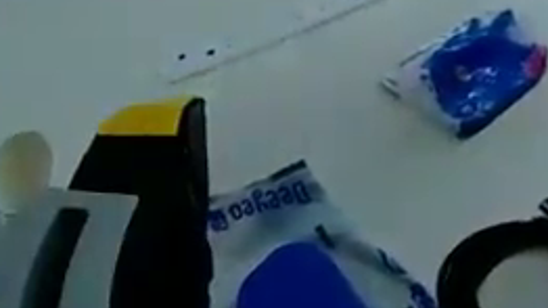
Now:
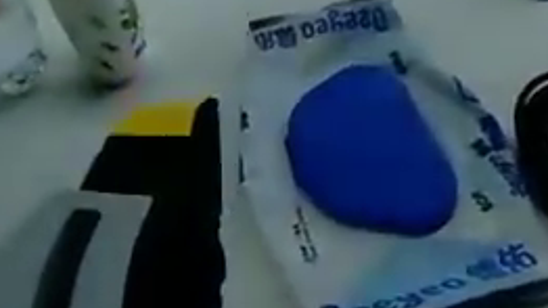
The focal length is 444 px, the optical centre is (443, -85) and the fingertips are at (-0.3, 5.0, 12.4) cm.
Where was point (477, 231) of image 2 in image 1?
out of view
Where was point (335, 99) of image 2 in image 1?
[273, 279]
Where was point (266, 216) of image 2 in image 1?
out of view
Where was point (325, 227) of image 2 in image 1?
out of view
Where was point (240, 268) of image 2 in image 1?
out of view
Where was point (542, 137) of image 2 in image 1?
[469, 297]
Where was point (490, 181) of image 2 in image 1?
out of view
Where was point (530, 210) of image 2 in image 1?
out of view
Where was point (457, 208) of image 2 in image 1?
out of view
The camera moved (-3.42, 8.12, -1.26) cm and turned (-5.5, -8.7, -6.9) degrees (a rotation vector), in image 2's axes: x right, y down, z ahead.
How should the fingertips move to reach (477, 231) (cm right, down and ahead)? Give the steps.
Same point in image 1: out of view, so can't triangulate
Estimated depth ≈ 15.8 cm
Right of the camera ≈ 1.5 cm
Down from the camera ≈ 13.8 cm
Offset = (right, down, depth) − fingertips = (1.5, 13.8, 15.8) − (-0.3, 5.0, 12.4) = (1.8, 8.8, 3.4) cm
Between the fingers? no
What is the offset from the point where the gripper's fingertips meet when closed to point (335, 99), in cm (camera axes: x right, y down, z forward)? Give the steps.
Same point in image 1: (273, 279)
Lens distortion: too large to triangulate
Estimated depth ≈ 22.3 cm
Right of the camera ≈ -5.9 cm
Down from the camera ≈ 10.0 cm
Offset = (right, down, depth) − fingertips = (-5.9, 10.0, 22.3) − (-0.3, 5.0, 12.4) = (-5.6, 5.0, 9.9) cm
Between the fingers? no
